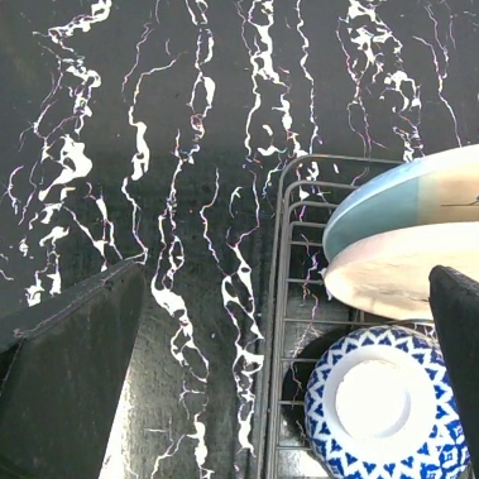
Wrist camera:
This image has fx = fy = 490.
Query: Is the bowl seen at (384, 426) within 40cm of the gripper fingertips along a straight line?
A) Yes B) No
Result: A) Yes
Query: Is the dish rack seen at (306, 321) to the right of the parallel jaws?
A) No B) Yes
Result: B) Yes
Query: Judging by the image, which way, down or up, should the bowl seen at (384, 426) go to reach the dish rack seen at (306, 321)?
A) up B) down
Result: A) up
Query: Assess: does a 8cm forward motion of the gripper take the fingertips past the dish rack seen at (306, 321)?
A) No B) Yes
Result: A) No
